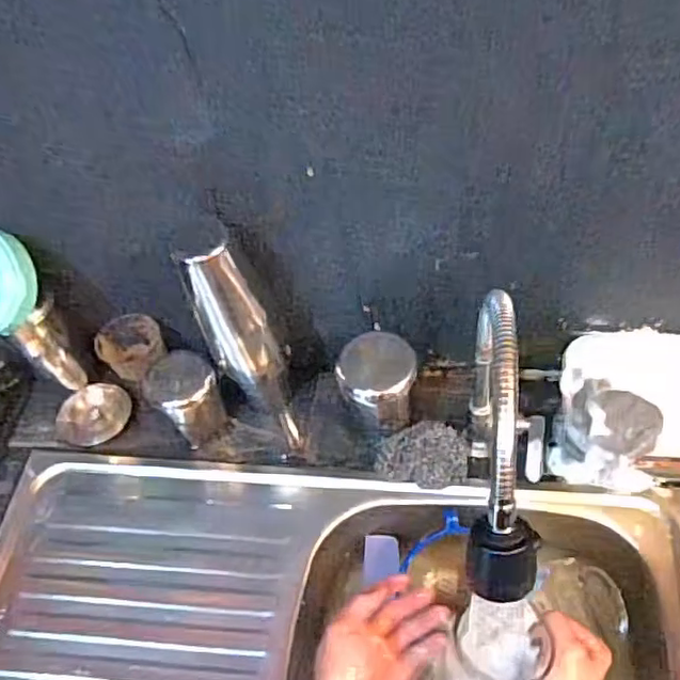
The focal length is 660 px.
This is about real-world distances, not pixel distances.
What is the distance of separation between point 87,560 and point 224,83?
506 mm

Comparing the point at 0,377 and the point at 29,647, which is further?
the point at 0,377

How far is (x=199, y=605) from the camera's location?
68.7 cm

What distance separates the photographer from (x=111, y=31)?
0.59 metres

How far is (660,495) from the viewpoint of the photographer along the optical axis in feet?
2.13

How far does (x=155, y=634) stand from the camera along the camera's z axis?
0.65 metres

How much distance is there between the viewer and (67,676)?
0.61 metres

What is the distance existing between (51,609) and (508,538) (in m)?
0.52

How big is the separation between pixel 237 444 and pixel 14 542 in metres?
0.26

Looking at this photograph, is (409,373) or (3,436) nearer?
(409,373)

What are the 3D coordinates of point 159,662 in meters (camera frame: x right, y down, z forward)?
(-0.179, 0.321, 0.626)

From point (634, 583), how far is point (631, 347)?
25.3 centimetres

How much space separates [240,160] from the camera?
2.042 feet

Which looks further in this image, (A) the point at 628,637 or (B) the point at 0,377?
(B) the point at 0,377

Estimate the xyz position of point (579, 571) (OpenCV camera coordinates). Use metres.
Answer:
(0.263, 0.254, 0.669)

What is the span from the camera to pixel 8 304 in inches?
27.81

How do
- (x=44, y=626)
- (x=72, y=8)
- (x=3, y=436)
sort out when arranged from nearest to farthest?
(x=72, y=8) < (x=44, y=626) < (x=3, y=436)

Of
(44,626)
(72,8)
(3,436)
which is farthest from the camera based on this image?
(3,436)

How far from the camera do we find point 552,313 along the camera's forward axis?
0.70 metres

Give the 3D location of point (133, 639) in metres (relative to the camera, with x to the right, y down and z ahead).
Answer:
(-0.209, 0.306, 0.648)

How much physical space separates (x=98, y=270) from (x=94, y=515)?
26.9 cm

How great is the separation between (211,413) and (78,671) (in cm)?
30.5

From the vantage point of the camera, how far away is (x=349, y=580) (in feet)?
2.35
